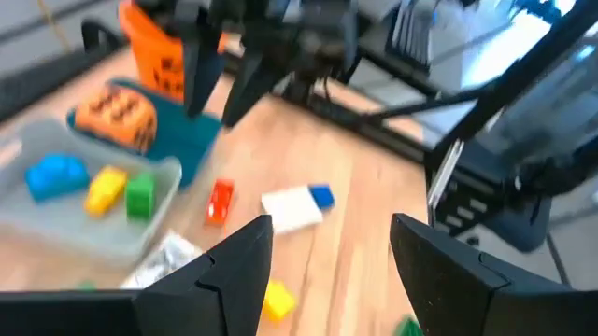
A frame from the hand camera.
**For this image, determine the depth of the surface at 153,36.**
0.470 m

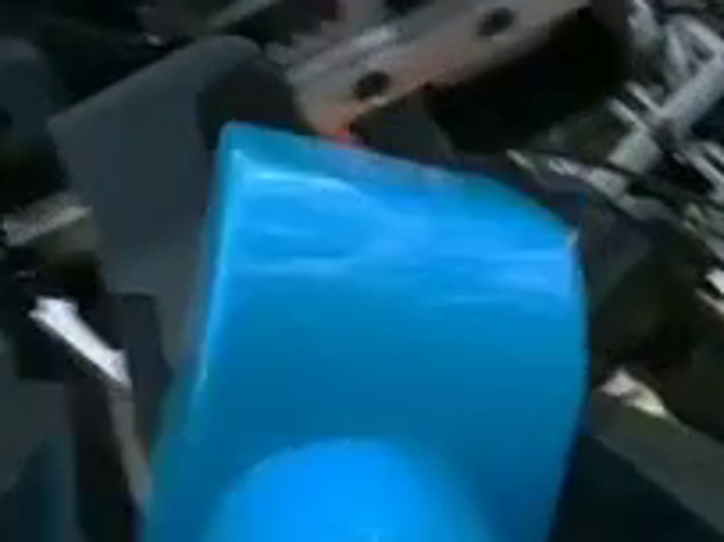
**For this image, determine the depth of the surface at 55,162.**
0.173 m

